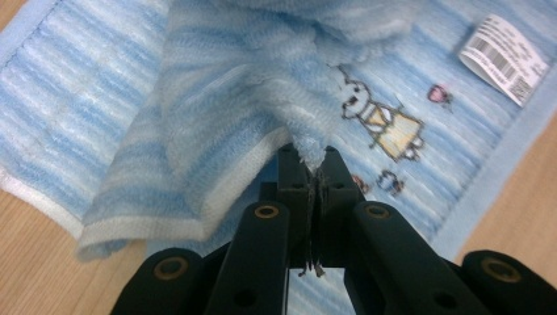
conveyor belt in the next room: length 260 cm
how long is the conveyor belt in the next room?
The conveyor belt in the next room is 260 cm long.

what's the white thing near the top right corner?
a tag with a barcode

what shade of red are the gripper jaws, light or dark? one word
Black

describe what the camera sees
A black gripper is pinching a folded part of a blue and white striped towel with a cartoon design, lying on a wooden surface.

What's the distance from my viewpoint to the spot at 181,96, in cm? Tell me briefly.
Roughly 11.9 cm.

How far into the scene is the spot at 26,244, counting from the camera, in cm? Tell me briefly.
Somewhere near 13.8 cm.

